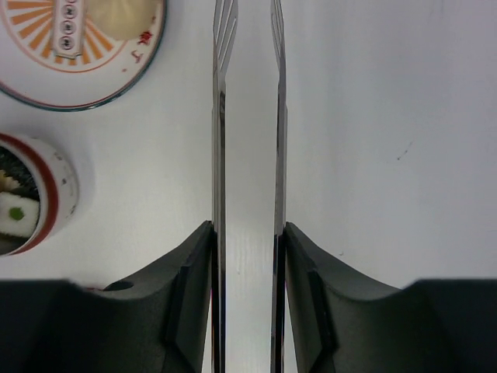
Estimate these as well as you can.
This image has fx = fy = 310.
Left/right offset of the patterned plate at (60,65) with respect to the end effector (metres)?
left: 0.182 metres
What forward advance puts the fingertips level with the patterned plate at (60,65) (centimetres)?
19.9 centimetres
